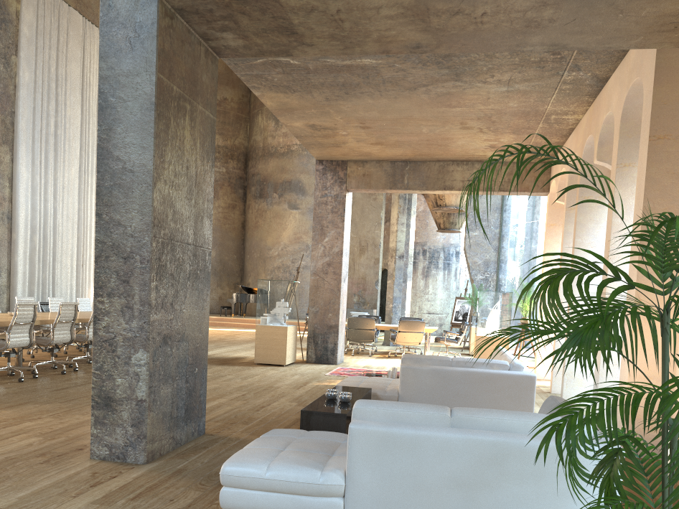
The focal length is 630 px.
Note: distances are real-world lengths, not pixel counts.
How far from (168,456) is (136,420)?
0.43 meters

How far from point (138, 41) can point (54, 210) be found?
13.8 m

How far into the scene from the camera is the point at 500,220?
705 inches

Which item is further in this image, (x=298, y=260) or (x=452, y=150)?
(x=298, y=260)

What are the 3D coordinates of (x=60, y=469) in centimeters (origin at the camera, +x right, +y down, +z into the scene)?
(-192, 146, 414)

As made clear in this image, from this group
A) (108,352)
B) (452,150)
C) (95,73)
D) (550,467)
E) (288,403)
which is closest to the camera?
(550,467)

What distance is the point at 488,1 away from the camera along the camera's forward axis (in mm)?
4455

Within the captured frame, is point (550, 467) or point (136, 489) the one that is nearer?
point (550, 467)

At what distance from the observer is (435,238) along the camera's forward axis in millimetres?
25136

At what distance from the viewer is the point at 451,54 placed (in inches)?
274

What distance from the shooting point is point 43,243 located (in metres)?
16.5

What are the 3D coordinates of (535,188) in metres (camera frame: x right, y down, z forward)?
(3.48, -1.15, 11.53)

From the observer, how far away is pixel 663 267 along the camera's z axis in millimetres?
2016

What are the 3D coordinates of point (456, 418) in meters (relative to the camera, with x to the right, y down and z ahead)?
(0.61, 0.85, 3.20)

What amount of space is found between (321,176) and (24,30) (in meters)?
9.03

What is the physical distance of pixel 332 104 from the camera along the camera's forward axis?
29.0 ft

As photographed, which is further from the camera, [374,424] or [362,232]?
[362,232]

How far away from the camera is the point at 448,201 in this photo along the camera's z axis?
16141 mm

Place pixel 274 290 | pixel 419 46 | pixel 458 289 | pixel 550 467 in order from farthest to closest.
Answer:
pixel 274 290 → pixel 458 289 → pixel 419 46 → pixel 550 467

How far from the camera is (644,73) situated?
5.96m

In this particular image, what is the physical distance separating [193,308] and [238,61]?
11.2 ft

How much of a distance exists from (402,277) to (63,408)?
499 inches

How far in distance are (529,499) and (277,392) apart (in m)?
5.44
